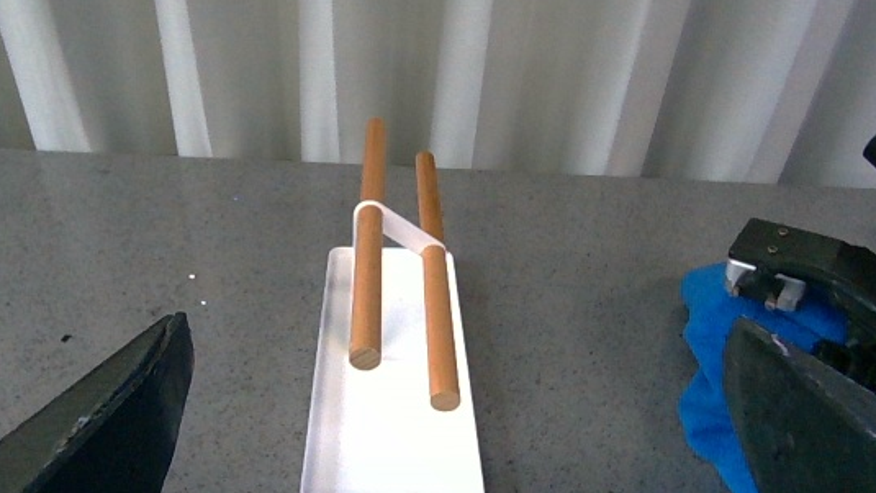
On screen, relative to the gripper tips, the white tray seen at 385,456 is lower.
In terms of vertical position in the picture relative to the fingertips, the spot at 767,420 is further down.
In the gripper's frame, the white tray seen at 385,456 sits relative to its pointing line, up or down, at 10.4 inches down.
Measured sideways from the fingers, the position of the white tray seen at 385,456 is 0.5 inches left.
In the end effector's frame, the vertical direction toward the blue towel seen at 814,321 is down.
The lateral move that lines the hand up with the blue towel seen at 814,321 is 10.2 inches right.
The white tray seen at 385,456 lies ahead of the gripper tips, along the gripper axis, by 7.5 inches.
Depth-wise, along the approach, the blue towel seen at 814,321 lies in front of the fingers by 9.4 inches.
